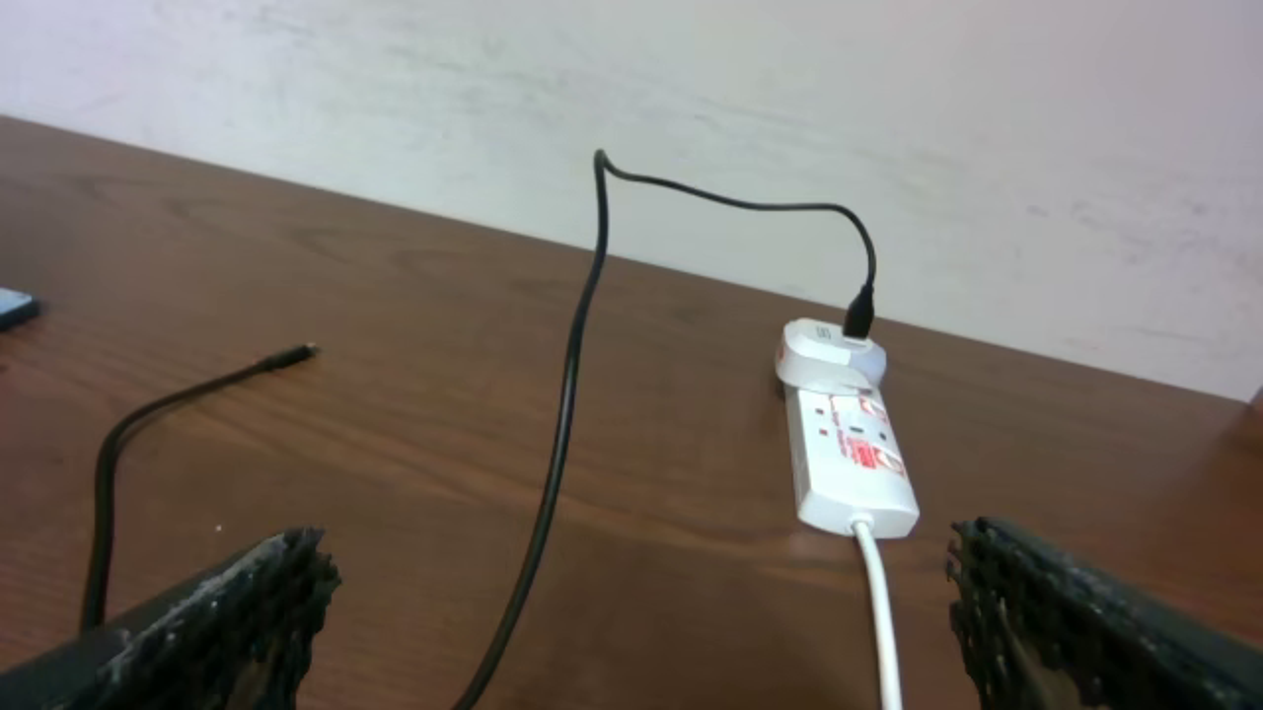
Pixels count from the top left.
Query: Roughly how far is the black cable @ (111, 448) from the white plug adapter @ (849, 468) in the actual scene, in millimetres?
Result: around 381 mm
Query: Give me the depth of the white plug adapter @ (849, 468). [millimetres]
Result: around 359 mm
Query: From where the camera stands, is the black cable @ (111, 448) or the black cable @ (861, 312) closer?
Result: the black cable @ (111, 448)
